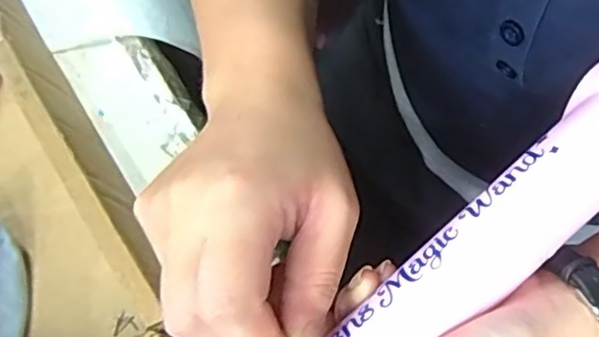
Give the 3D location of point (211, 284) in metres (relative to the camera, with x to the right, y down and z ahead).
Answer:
(-0.026, 0.037, 0.201)

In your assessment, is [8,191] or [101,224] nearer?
[101,224]

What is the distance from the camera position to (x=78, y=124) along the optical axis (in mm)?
384

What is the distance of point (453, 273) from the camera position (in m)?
0.221

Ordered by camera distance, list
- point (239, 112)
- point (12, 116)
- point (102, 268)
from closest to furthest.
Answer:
point (239, 112) < point (102, 268) < point (12, 116)

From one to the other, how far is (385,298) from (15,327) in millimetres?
241

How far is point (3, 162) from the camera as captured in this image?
42.2cm

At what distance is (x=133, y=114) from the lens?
0.421 meters

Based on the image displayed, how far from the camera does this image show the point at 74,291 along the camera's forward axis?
1.246ft

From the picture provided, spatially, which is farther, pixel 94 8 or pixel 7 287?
pixel 94 8

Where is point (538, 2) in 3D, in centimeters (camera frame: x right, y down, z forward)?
(9.5, -6.5, 23.3)

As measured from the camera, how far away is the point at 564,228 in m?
0.222

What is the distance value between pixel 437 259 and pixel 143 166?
0.235 metres

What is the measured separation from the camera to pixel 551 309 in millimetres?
209

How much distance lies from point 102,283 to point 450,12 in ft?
0.806

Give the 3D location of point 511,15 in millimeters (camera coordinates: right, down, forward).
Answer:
(88, -63, 246)

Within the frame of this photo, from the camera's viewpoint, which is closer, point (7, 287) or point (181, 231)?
point (181, 231)

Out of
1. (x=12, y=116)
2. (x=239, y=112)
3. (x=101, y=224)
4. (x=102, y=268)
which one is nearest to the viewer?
(x=239, y=112)

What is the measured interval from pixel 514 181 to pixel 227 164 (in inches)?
4.15

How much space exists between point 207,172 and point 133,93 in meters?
0.224

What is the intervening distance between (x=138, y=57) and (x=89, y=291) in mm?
156

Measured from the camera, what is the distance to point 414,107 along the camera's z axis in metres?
0.415

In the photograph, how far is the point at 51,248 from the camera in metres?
0.393
